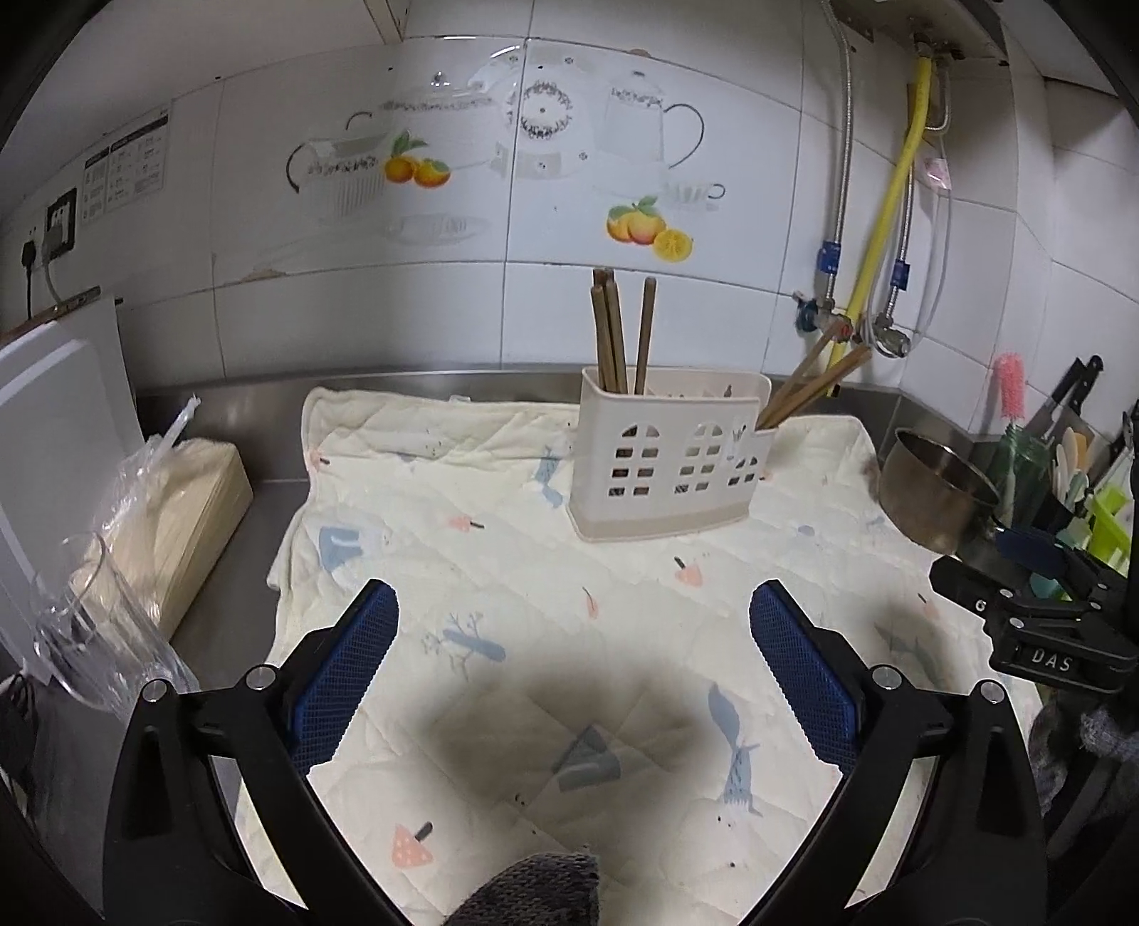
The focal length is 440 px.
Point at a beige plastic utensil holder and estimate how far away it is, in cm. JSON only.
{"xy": [666, 461], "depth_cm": 36.6}
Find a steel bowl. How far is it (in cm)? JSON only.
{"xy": [931, 493], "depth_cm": 38.3}
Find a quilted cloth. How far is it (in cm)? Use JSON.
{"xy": [563, 692], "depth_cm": 25.8}
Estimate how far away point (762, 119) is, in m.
0.357
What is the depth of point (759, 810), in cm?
18.0
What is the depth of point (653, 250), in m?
0.427
